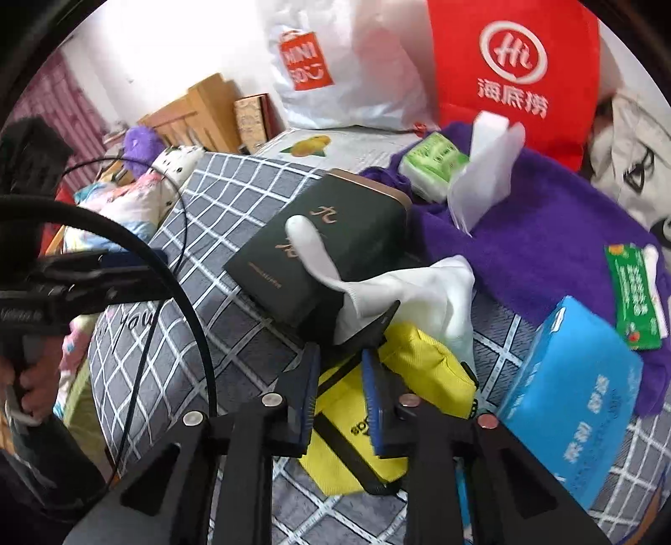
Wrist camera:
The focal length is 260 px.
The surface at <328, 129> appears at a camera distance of 15.1in.
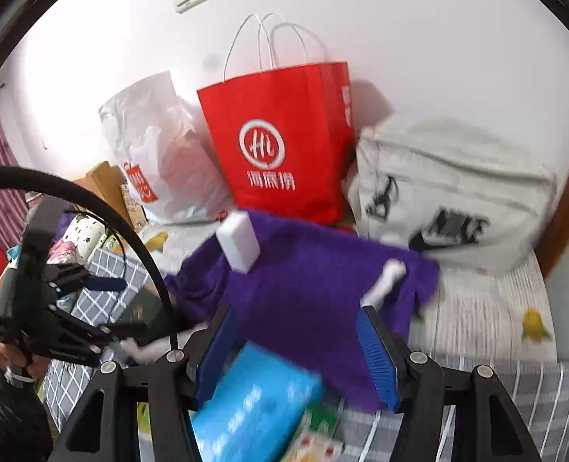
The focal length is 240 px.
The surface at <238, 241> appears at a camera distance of 13.4in.
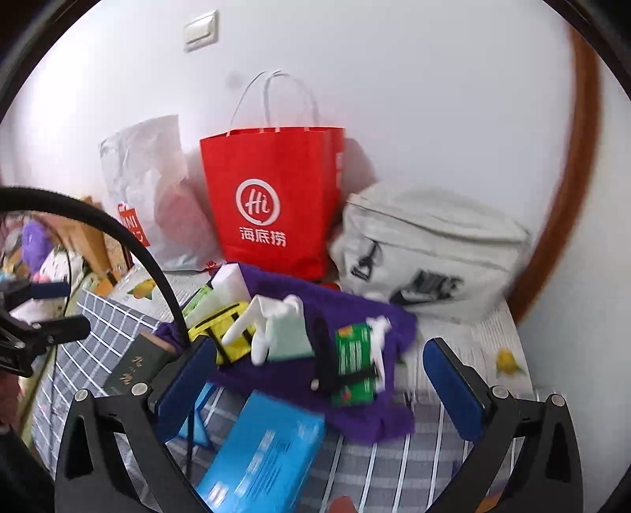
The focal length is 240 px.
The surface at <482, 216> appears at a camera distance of 13.7in.
